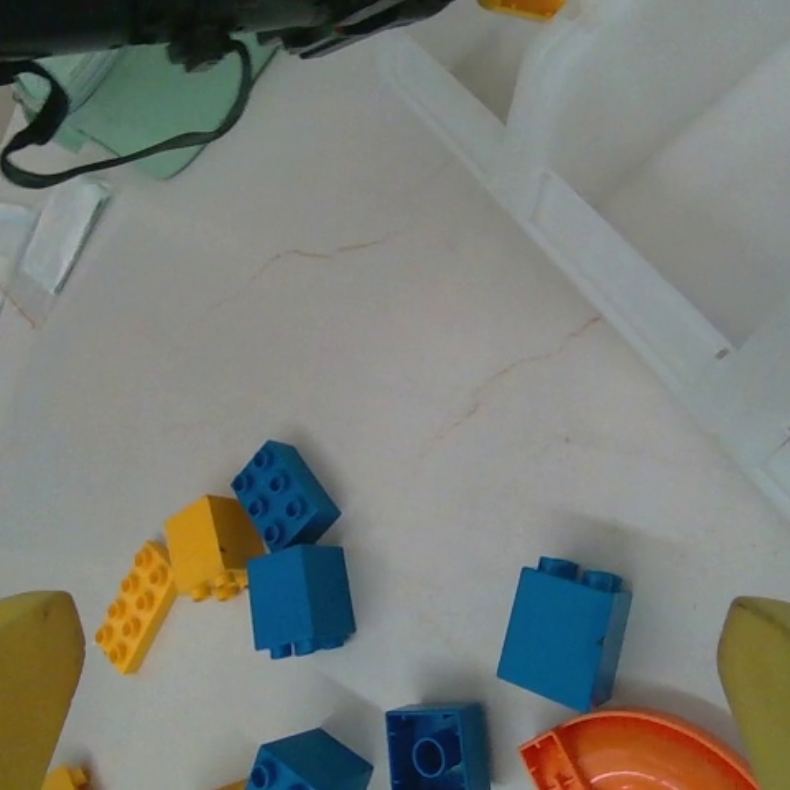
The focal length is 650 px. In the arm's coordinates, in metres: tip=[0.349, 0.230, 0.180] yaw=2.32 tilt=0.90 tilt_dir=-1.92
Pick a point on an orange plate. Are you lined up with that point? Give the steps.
Orange plate: at (609, 749)
Going straight down, the gripper lands at: (609, 612)
Offset right in the picture ≈ -0.008 m
Offset up in the picture ≈ -0.043 m
Picture right, in the arm's axes = (cos(yaw), sin(yaw)) = (cos(2.32), sin(2.32)) = (-0.681, 0.732)
Picture up, in the arm's axes = (-sin(yaw), cos(yaw)) = (-0.732, -0.681)
Move = offset right × picture right + offset up × picture up = -0.008 × (-0.681, 0.732) + (-0.043) × (-0.732, -0.681) = (0.037, 0.023) m
Target = tip + move = (0.349, 0.230) + (0.037, 0.023) = (0.386, 0.253) m
Distance to move = √(0.037² + 0.023²) = 0.044 m
Lined up (within 0.02 m)? 0.044 ≥ 0.02, so no
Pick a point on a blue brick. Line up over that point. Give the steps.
Blue brick: at (568, 618)
Going straight down, the gripper lands at: (609, 612)
Offset right in the picture ≈ -0.013 m
Offset up in the picture ≈ -0.001 m
Picture right, in the arm's axes = (cos(yaw), sin(yaw)) = (cos(2.32), sin(2.32)) = (-0.681, 0.732)
Picture up, in the arm's axes = (-sin(yaw), cos(yaw)) = (-0.732, -0.681)
Move = offset right × picture right + offset up × picture up = -0.013 × (-0.681, 0.732) + (-0.001) × (-0.732, -0.681) = (0.010, -0.009) m
Target = tip + move = (0.349, 0.230) + (0.010, -0.009) = (0.359, 0.221) m
Distance to move = √(0.010² + (-0.009)²) = 0.013 m
Lined up already (within 0.02 m)? 0.013 < 0.02, so yes
